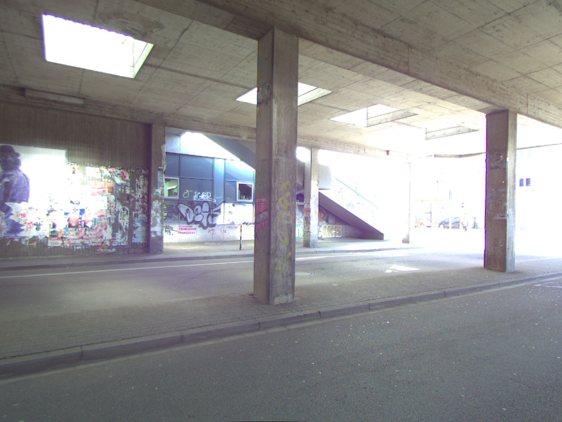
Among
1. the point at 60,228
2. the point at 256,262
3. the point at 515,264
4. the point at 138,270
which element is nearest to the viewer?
the point at 256,262

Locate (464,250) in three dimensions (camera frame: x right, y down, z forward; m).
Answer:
(7.85, 1.64, 15.05)

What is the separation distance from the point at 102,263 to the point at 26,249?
2.63 m

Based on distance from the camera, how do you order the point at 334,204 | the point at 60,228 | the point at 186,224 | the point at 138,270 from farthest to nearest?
the point at 334,204, the point at 186,224, the point at 60,228, the point at 138,270

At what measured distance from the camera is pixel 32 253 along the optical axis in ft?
33.9

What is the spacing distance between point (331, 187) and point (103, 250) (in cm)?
1180

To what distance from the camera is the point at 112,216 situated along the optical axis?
1156 centimetres

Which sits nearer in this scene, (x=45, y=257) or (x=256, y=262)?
(x=256, y=262)

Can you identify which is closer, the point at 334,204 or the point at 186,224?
the point at 186,224

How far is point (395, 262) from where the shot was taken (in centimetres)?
1066

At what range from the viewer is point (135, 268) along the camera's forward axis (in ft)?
29.0

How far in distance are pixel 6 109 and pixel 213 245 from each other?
26.9 feet

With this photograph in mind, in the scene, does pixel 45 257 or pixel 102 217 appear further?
pixel 102 217

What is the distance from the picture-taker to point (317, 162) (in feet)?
56.0

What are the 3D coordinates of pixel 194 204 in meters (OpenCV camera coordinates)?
(-4.23, -0.30, 16.68)

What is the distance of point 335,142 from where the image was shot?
1684cm

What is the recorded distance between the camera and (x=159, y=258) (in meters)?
11.1

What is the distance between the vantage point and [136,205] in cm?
1198

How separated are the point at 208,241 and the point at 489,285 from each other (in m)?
11.6

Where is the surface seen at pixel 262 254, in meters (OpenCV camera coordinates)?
(-0.29, 0.64, 5.35)

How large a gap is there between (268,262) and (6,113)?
9.84 metres

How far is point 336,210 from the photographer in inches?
828

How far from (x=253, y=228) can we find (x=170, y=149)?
1182 centimetres
